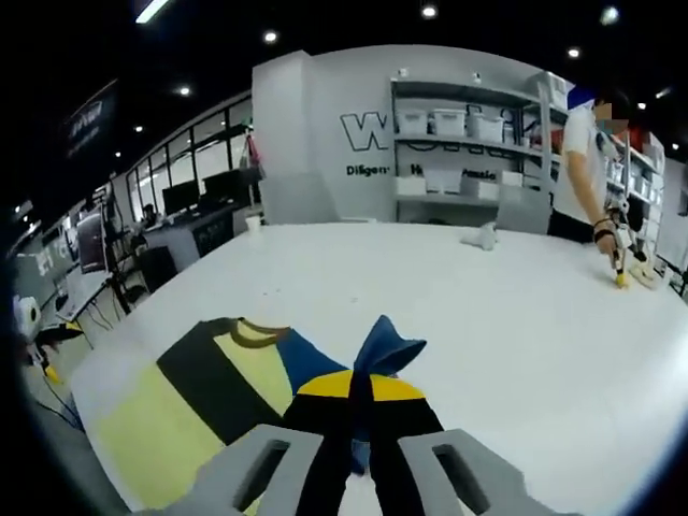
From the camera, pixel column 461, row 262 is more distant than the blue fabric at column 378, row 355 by 0.48 meters.
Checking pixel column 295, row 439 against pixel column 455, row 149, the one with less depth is pixel column 295, row 439.
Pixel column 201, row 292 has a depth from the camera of 0.55 meters.
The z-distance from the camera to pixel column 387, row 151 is 2.28 meters.
